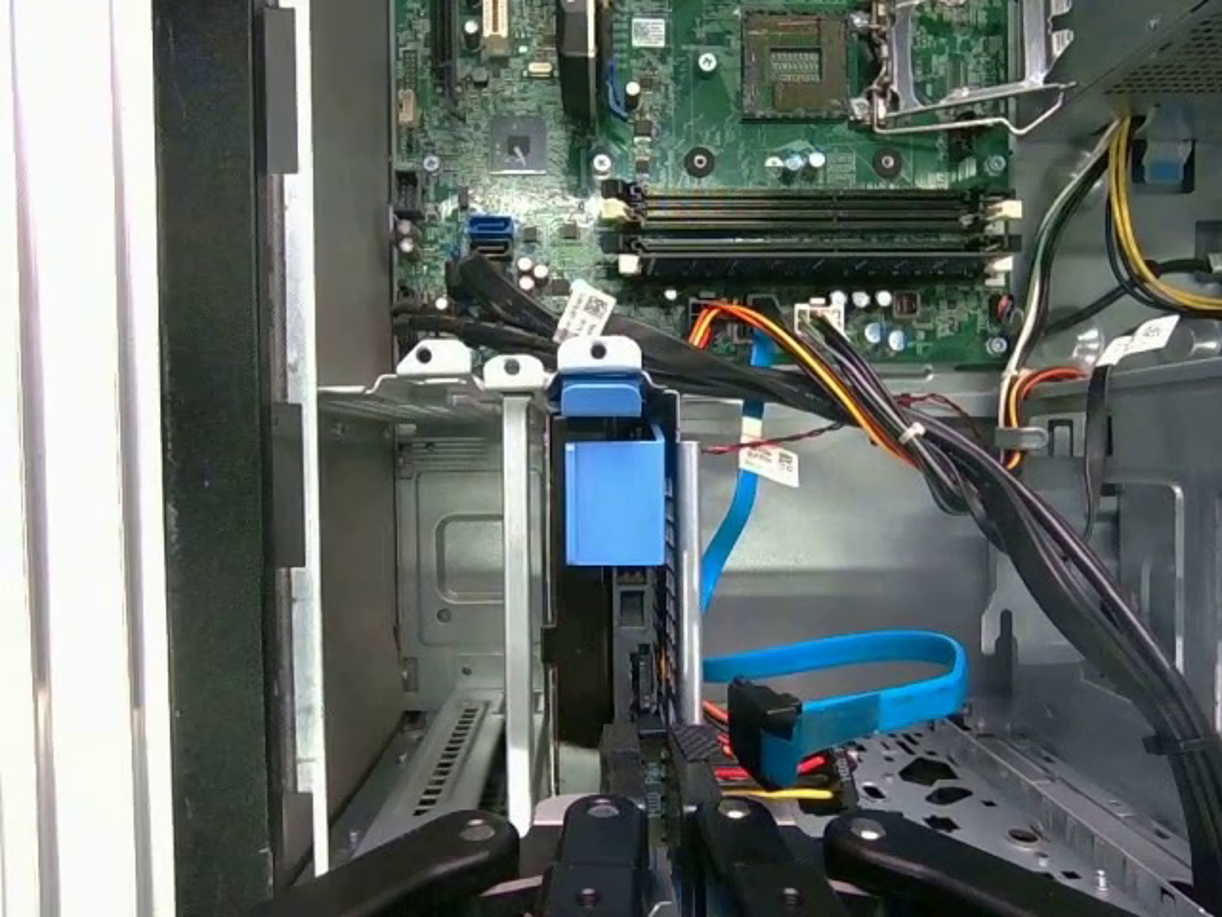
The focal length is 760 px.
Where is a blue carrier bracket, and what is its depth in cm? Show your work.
Location: (613, 476)
Edges: (604, 338), (620, 563)
Apparent size = √((620 - 604)² + (563 - 338)²) = 226 px
Actual size ≈ 4.7 cm
Depth = focal length × actual size / apparent size = 760 × 4.7 / 226 = 15.8 cm
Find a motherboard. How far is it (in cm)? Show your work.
Location: (663, 153)
Edges: (394, 183), (1007, 183)
Apparent size = 1007 - 394 = 613 px
Actual size ≈ 24.5 cm
Depth = focal length × actual size / apparent size = 760 × 24.5 / 613 = 30.4 cm
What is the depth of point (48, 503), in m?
0.315
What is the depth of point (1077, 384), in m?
0.254
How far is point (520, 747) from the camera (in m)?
0.164
